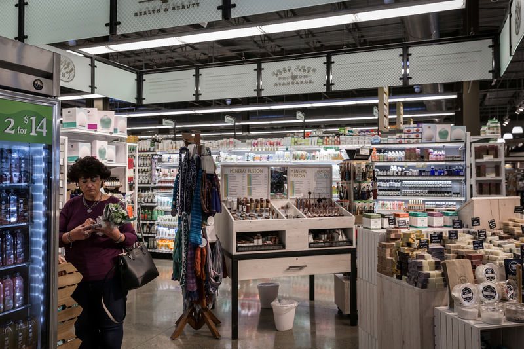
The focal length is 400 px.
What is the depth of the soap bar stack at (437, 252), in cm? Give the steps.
Edge pixels: (427, 251), (444, 251)
Physical size ≈ 14.1 cm
Size in the image = 444 − 427 = 17 px
Distance = focal length × physical size ÷ size in the image = 400 × 14.1 ÷ 17 = 331.8 cm
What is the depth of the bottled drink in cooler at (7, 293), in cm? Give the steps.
Edge pixels: (7, 276), (8, 310)
Physical size ≈ 20.5 cm
Size in the image = √((8 − 7)² + (310 − 276)²) = 34 px
Distance = focal length × physical size ÷ size in the image = 400 × 20.5 ÷ 34 = 241.2 cm
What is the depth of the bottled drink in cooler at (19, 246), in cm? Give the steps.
Edge pixels: (19, 229), (19, 263)
Physical size ≈ 20.9 cm
Size in the image = 263 − 229 = 34 px
Distance = focal length × physical size ÷ size in the image = 400 × 20.9 ÷ 34 = 245.9 cm
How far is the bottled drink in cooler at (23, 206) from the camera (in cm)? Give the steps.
Edge pixels: (23, 190), (23, 222)
Physical size ≈ 19.0 cm
Size in the image = 222 − 190 = 32 px
Distance = focal length × physical size ÷ size in the image = 400 × 19.0 ÷ 32 = 237.5 cm
